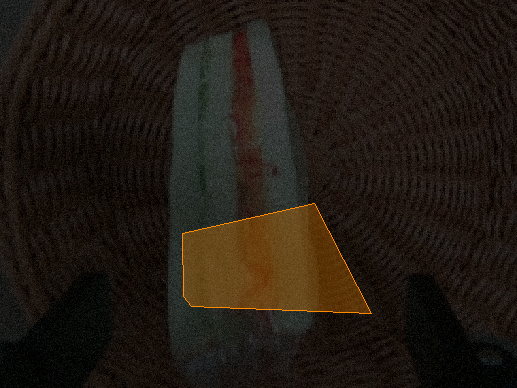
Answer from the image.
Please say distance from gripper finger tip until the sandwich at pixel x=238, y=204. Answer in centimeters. 3.3 cm
